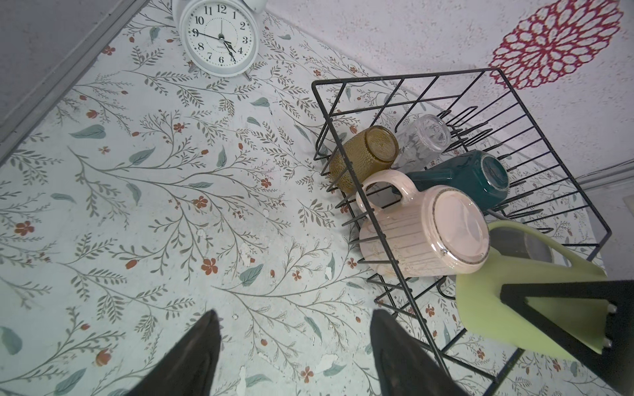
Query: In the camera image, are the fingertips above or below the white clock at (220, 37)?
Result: In the camera image, the fingertips are below the white clock at (220, 37).
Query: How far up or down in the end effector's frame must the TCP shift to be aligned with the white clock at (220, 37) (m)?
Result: Move the gripper 0.13 m up.
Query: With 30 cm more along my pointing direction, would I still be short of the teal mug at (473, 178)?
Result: No.
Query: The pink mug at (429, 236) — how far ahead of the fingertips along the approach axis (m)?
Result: It's 0.10 m.
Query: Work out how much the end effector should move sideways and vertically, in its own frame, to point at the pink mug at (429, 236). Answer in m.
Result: Shift 0.12 m right and 0.04 m down.
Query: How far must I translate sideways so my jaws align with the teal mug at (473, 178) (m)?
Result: Probably 0.20 m right.
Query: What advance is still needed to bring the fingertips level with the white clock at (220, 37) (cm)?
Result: I'd say 28 cm.
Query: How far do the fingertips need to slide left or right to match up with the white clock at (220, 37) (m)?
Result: Roughly 0.10 m left.
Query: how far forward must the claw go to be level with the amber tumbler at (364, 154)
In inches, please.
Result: 8 in along the approach axis.
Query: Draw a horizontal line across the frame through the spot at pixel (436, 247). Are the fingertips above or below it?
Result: The fingertips appear below the spot at pixel (436, 247) in the frame.
